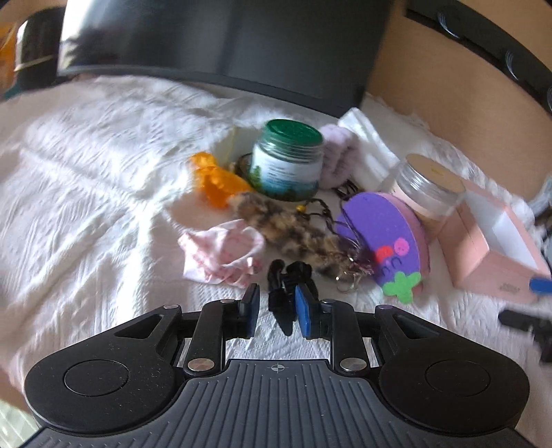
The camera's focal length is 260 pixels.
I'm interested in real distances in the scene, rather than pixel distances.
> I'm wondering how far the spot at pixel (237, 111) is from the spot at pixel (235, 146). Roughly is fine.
14 cm.
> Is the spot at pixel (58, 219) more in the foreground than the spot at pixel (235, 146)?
Yes.
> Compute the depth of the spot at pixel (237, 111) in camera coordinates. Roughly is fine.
40 cm.
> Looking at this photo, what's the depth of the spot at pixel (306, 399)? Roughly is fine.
5 cm.
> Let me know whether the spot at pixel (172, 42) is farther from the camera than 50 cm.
No.
